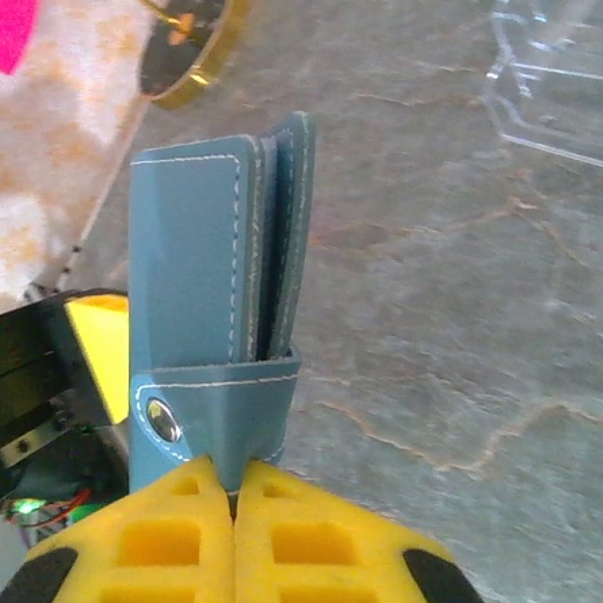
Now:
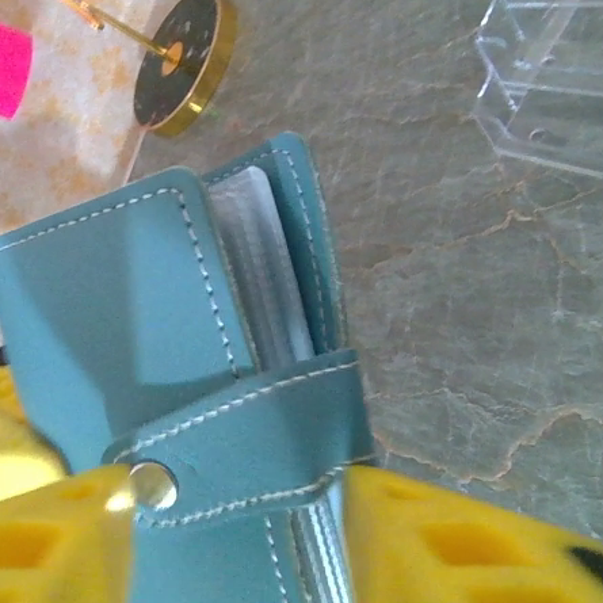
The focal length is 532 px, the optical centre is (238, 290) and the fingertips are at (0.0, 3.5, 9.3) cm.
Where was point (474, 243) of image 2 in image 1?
[473, 229]
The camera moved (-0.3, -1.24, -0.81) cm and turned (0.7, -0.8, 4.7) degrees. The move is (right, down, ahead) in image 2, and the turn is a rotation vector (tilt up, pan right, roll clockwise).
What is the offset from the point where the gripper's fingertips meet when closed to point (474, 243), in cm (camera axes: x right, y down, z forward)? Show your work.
In image 1: (473, 229)
Lens distortion: small
With the camera's turn undone = (473, 229) rotated by (-0.7, 0.8, -4.7) degrees = (476, 216)
Parallax in y = 216 - 243 = -27 px
Pixels from centre = 216 - 290 = -74 px
Depth = (focal length * move down - pixels from centre * move ahead) / parallax = (532 * (-1.24) - (-74) * (-0.81)) / (-27) = (-659.68 - 59.94) / (-27) = -719.62 / (-27) = 26.7 cm
Right of the camera ≈ 12.0 cm
Down from the camera ≈ -2.4 cm
From the fingertips = (right, down, depth) - fingertips = (12.0, -2.4, 26.7) - (0.0, 3.5, 9.3) = (12.0, -5.9, 17.4) cm
Between the fingers? no
